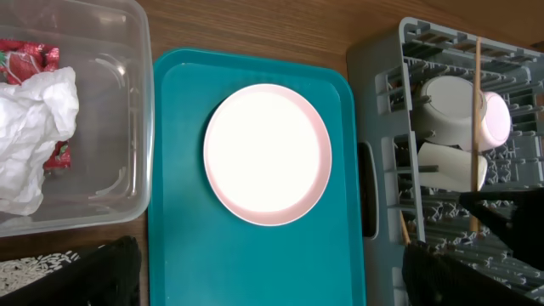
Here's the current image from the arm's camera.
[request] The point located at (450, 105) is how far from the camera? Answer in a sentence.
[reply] I'd estimate 0.417 m.
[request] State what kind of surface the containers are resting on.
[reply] A brown wooden surface
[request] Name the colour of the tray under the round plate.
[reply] Teal
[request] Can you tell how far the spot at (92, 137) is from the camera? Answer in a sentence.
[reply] The spot at (92, 137) sits about 0.292 m away.
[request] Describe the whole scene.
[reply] A teal tray holding a round white plate with a pink rim sits on a brown wooden surface. To its left is a clear plastic container with crumpled white paper or tissue and something in red packaging, and to its right is a grey dish rack holding cups and a wooden stick. Dark gripper fingers show at the lower edges of the view.
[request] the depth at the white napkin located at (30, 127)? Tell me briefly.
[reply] Depth: 0.226 m.
